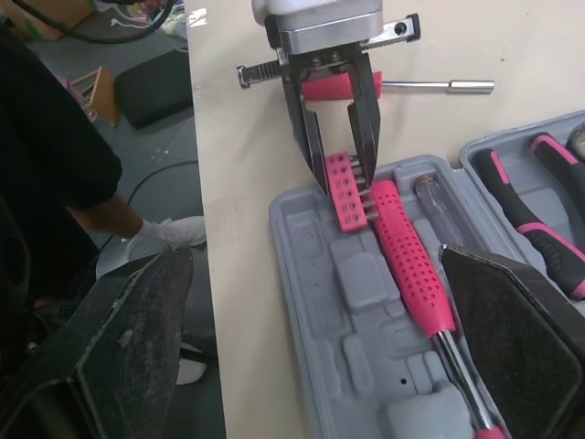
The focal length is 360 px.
Query: Depth ordering question: the surface at (x=348, y=340) in front of the surface at (x=302, y=231) relative to the camera? (yes/no)
Result: Yes
Query: Find the distance between the surface at (x=496, y=385) and the surface at (x=197, y=101). Tell me briefly.
Result: About 345 millimeters, straight-line.
Query: Is it more than 80 millimeters from the camera to the surface at (x=112, y=360)? (yes/no)
Result: No
Query: How far does the surface at (x=313, y=351) lie from the point of view of this shot? Tell me briefly.
Result: Around 189 millimeters.
Query: How far does the camera sit from the surface at (x=537, y=230)? Answer in a sentence.
Result: That's 201 millimeters.
Query: How much distance separates the camera from the surface at (x=197, y=101)? Tell me briefly.
Result: Depth: 353 millimeters.
Query: What distance separates the surface at (x=496, y=385) from the camera? Answer in a sentence.
Result: The surface at (x=496, y=385) sits about 74 millimeters away.
